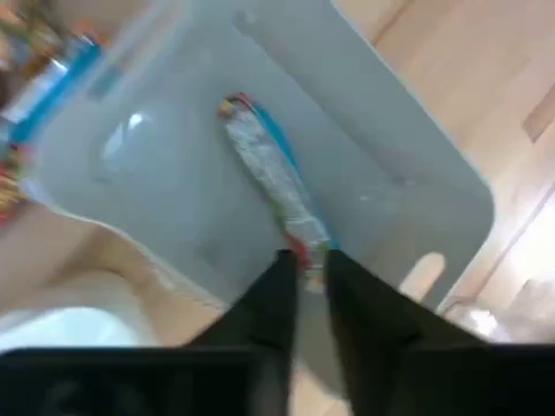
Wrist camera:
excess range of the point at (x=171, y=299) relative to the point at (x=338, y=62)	4.6 cm
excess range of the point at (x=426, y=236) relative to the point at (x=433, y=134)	4.0 cm
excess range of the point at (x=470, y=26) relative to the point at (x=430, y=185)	5.3 cm
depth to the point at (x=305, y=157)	25.1 cm
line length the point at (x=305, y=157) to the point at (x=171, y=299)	12.6 cm
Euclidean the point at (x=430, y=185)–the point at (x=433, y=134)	4.9 cm
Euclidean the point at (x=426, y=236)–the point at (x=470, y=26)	17.8 cm
